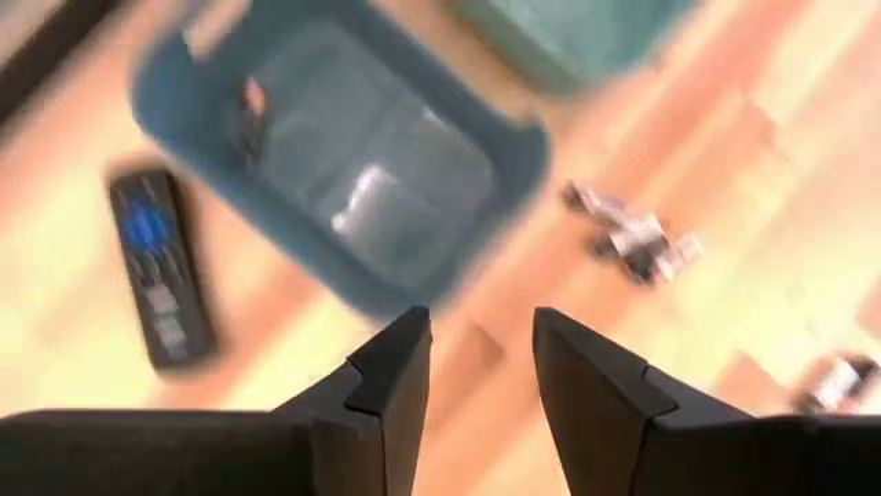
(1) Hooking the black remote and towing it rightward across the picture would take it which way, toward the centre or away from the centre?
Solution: toward the centre
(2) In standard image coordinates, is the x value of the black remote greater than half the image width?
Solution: no
